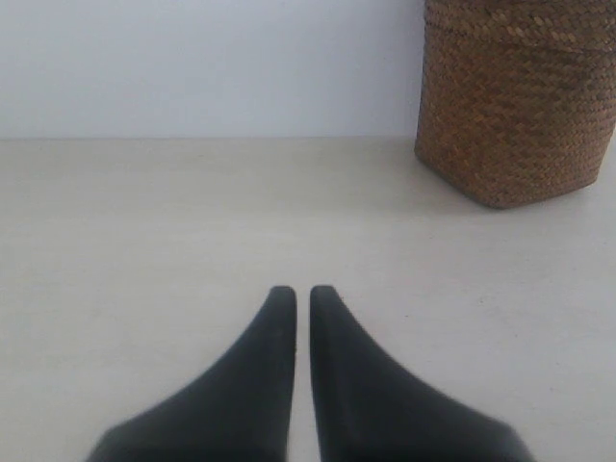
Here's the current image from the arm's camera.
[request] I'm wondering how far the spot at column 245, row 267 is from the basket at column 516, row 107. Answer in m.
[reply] 0.295 m
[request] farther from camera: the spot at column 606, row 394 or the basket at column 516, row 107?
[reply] the basket at column 516, row 107
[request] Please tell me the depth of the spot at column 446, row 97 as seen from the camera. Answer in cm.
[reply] 50.4 cm
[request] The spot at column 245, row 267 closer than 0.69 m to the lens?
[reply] yes
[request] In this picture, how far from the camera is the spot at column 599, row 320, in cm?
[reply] 37.7 cm
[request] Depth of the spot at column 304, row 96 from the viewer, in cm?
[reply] 64.7 cm
